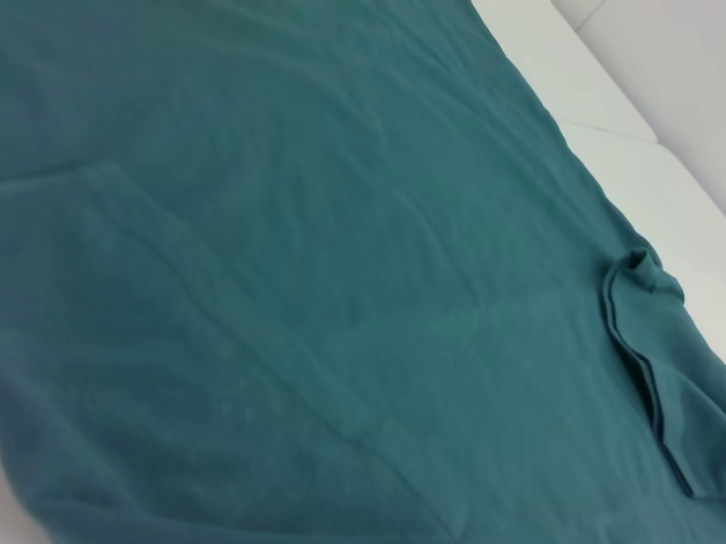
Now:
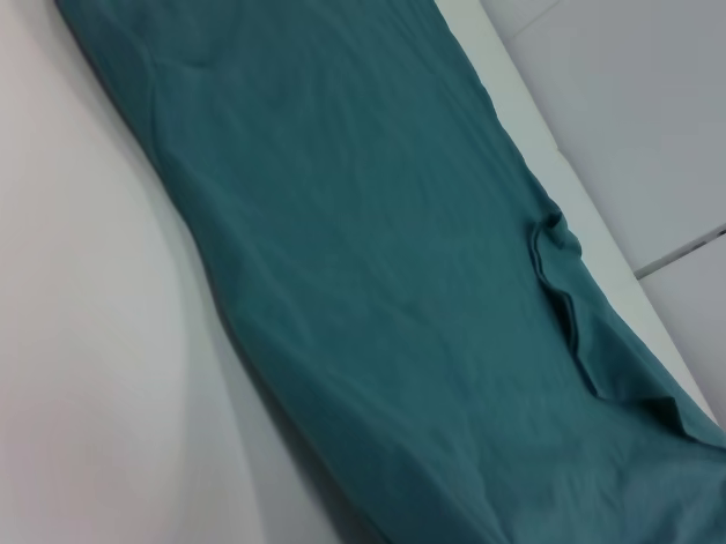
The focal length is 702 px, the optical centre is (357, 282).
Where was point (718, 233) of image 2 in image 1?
out of view
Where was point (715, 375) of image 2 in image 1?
out of view
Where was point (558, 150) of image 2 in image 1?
[659, 141]
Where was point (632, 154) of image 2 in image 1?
out of view
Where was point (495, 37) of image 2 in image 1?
[565, 30]
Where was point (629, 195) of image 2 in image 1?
out of view
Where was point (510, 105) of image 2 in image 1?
[595, 114]
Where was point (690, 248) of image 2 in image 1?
out of view
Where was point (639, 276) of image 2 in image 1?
out of view
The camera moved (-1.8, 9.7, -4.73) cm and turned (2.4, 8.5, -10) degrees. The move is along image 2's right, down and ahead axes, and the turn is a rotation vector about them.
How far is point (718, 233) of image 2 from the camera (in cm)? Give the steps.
Match in image 1: out of view, so can't triangulate
Depth ≈ 83.2 cm
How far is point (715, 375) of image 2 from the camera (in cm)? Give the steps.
Match in image 1: out of view, so can't triangulate
Depth ≈ 82.3 cm
